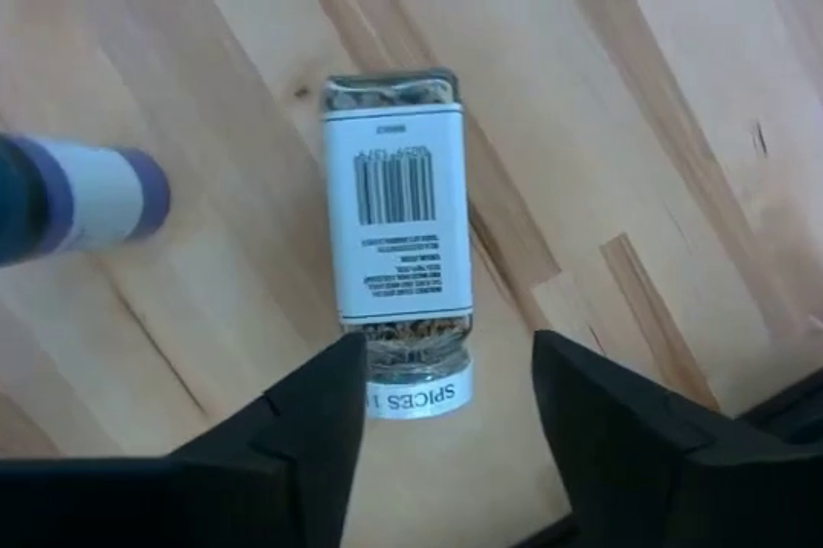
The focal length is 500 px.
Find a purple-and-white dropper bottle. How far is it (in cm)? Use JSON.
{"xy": [42, 196], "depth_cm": 12.1}
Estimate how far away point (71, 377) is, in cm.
20.2
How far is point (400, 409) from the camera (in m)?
0.154
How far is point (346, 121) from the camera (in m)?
0.145
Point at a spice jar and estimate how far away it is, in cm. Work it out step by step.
Position in the image: (396, 260)
Endpoints: (389, 73), (408, 418)
Size in pixels = sqrt((408 - 389)**2 + (418 - 73)**2) = 346 px
Physical size ~ 10.4 cm
Distance = focal length * physical size / size in pixels = 500 * 10.4 / 346 = 15.0 cm
